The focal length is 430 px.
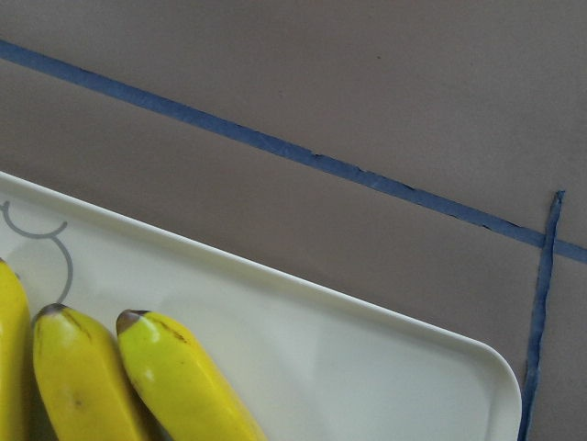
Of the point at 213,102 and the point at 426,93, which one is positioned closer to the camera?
the point at 213,102

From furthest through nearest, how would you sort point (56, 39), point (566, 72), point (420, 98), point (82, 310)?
point (566, 72)
point (420, 98)
point (56, 39)
point (82, 310)

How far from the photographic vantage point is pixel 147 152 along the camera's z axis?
23.3 cm

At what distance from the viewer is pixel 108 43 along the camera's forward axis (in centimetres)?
24.0

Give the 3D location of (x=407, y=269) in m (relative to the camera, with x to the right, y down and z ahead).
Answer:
(0.067, 0.028, 0.252)

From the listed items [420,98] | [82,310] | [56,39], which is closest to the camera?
[82,310]

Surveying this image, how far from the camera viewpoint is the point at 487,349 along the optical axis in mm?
242

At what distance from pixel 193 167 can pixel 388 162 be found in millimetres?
117

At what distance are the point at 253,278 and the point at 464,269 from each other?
13.0cm

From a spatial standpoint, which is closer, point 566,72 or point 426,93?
point 426,93

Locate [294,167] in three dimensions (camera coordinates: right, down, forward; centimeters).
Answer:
(0.1, -3.2, 25.0)

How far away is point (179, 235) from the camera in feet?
0.723

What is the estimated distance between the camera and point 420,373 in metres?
0.240

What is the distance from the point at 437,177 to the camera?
10.55 inches

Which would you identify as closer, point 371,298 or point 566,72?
point 371,298

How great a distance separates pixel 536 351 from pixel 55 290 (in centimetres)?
27.4

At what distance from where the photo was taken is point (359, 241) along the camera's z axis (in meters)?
0.249

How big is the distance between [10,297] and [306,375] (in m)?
0.145

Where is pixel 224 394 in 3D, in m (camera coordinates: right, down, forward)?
(-0.030, 0.074, 0.184)

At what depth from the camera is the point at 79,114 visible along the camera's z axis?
0.229 metres

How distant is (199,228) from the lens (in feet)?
0.758

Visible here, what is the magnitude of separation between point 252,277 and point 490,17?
248mm

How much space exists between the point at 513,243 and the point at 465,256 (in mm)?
36
